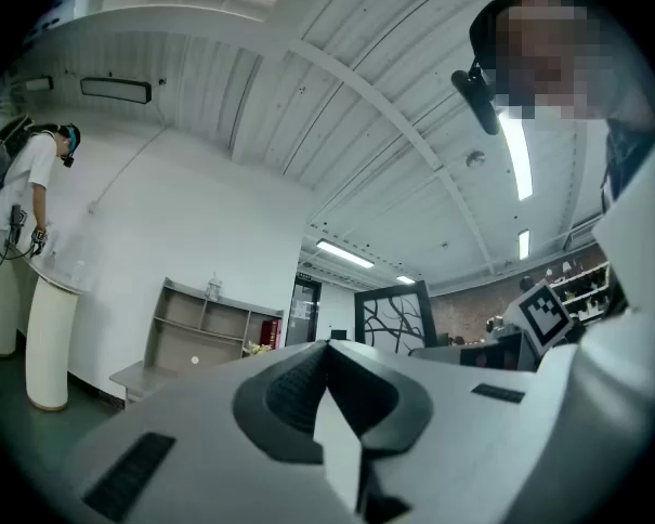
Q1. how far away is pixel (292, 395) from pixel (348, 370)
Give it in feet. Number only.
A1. 0.1

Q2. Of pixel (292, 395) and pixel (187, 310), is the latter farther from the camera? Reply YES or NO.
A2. YES

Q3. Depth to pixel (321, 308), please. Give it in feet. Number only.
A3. 14.5

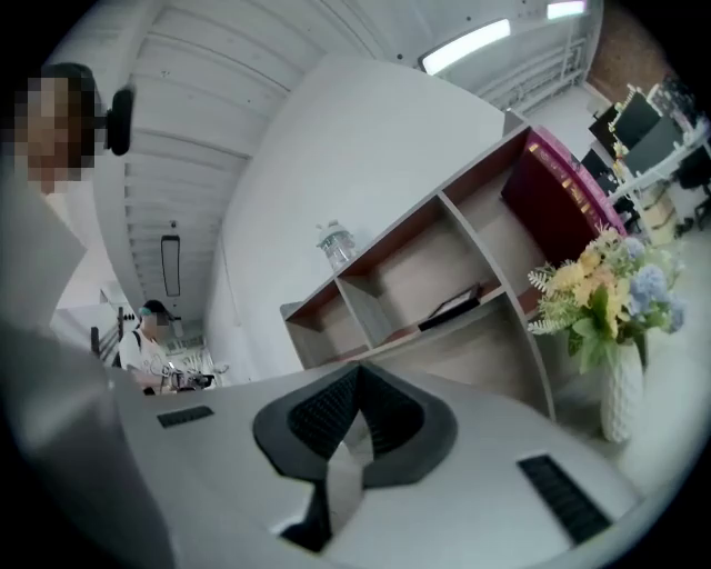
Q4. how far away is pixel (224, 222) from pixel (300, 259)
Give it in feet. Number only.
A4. 5.1

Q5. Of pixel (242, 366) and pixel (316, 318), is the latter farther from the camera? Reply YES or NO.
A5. NO

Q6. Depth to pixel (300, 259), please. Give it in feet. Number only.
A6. 2.4

